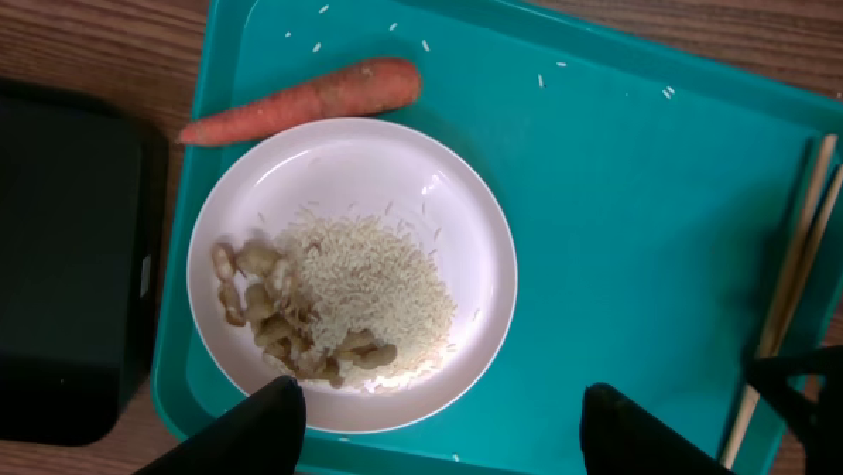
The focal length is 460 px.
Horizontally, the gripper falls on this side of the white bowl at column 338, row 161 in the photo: right
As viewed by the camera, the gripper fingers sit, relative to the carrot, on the right.
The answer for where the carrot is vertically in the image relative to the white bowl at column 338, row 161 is up.
